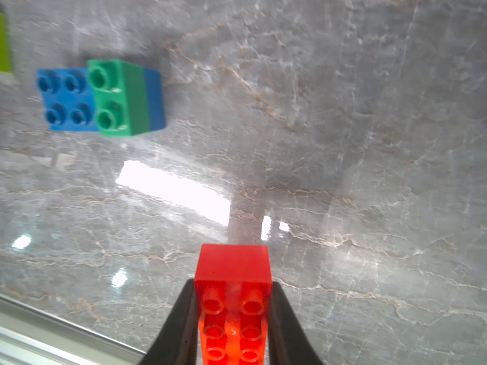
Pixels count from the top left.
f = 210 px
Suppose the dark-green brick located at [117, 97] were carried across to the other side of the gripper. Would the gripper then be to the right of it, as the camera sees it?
no
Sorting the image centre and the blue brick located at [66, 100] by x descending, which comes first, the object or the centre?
the centre
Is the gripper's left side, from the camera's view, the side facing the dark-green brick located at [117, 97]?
yes
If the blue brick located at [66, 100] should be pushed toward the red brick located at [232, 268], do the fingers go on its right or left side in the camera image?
left
